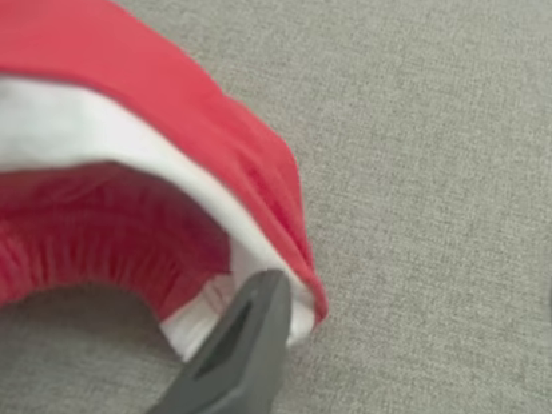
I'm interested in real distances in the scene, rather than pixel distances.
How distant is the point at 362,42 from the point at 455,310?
131 millimetres

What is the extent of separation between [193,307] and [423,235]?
0.073 m

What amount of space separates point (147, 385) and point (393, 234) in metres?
0.075

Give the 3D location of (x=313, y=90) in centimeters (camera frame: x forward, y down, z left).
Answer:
(22.9, -4.0, -1.3)

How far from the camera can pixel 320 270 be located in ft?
0.560

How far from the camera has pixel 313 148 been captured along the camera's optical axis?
0.206 m

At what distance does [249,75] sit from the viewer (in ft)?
0.761

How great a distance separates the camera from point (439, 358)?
153 millimetres

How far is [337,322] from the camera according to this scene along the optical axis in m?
0.160

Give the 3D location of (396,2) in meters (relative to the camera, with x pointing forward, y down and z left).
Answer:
(0.291, -0.091, -0.053)

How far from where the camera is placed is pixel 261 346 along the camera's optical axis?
0.091 metres

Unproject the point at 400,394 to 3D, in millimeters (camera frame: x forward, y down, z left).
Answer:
(146, 43, -28)

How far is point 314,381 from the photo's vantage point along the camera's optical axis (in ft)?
0.489

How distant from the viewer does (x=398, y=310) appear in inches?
6.41

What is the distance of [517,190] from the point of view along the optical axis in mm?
198

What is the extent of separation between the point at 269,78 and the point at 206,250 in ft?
0.374

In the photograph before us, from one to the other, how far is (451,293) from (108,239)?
8.6cm
